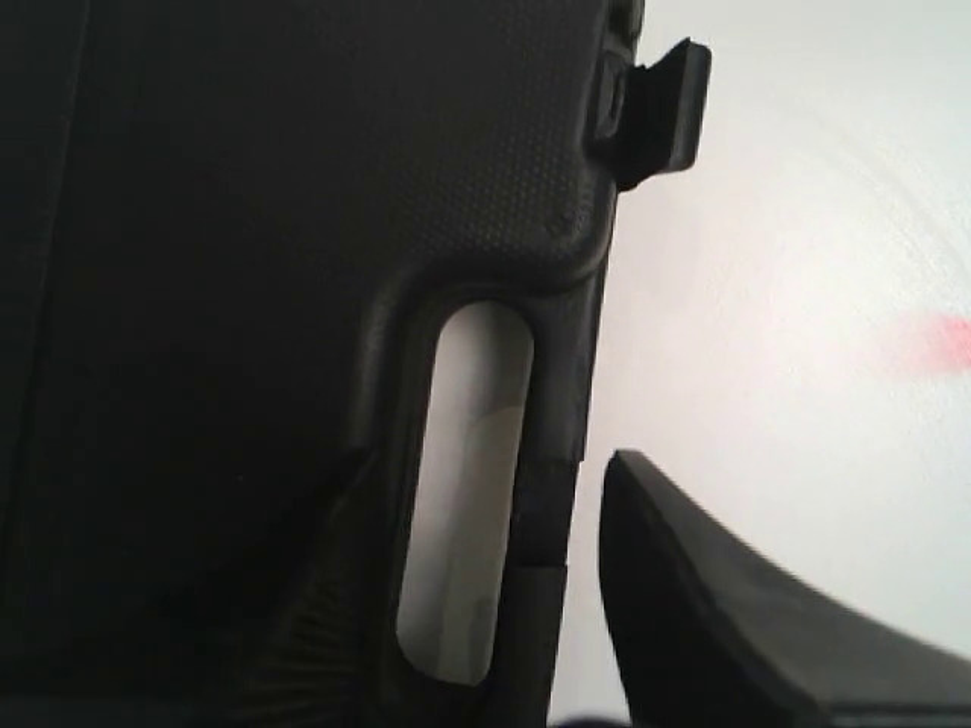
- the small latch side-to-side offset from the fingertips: Right by 1.3 inches.
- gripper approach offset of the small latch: 2.4 inches.
